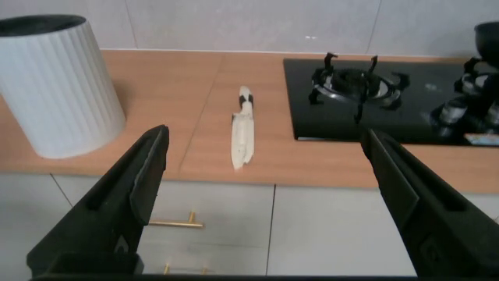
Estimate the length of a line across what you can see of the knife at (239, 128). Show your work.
True size: about 4.2 cm
Edge pixels: (231, 128), (253, 128)
Apparent size = 253 - 231 = 22 px
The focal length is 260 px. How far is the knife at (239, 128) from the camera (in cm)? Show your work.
Depth = focal length * true size / apparent size = 260 * 4.2 / 22 = 49.6 cm
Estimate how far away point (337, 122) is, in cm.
51.9
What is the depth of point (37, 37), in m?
0.330
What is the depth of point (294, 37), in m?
0.851
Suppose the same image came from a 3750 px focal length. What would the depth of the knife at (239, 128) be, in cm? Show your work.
Depth = focal length * true size / apparent size = 3750 * 4.2 / 22 = 715.9 cm
